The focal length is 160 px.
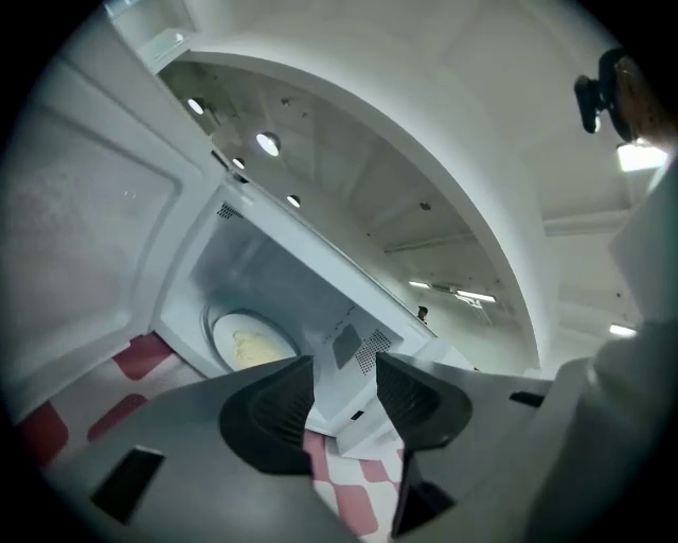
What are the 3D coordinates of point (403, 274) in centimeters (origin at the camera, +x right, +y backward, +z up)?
(250.8, -619.1, 1.1)

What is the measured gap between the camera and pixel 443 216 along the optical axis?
2825 millimetres

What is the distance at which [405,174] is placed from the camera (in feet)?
8.568

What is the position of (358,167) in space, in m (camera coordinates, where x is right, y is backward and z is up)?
(0.400, -3.195, 2.422)

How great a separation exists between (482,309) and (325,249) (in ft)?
16.655

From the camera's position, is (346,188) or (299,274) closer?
(299,274)

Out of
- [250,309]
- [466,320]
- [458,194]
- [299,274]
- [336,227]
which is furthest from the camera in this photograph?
[336,227]

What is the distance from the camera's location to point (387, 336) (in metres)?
0.225

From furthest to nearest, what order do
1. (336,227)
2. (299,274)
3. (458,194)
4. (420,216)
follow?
(336,227), (420,216), (458,194), (299,274)

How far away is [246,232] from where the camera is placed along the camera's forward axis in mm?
266

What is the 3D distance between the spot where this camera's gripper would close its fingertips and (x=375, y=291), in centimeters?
8.0

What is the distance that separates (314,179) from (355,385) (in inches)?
225.77

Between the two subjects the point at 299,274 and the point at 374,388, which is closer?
the point at 374,388

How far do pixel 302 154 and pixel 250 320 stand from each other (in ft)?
16.470

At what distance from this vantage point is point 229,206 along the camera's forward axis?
0.502 feet

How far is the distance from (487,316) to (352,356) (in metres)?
5.063

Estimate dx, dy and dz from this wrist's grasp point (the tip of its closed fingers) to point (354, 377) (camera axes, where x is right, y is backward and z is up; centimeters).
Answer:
(1.3, -11.7, -10.9)

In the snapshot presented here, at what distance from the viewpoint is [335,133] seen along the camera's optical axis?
259.9 centimetres

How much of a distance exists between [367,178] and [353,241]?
8.783ft

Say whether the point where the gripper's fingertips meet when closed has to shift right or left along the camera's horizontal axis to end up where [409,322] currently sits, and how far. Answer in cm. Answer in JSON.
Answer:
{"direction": "right", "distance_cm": 7.9}

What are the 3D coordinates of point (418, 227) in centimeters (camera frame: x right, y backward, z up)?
(195.2, -367.9, 117.5)

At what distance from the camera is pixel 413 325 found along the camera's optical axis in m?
0.190

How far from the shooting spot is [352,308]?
419 mm

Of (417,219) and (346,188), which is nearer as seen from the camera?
(417,219)

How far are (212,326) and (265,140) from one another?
129.37 inches

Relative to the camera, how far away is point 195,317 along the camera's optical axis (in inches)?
7.20

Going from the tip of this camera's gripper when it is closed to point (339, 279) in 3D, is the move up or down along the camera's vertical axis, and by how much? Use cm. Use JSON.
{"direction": "up", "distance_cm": 4.8}
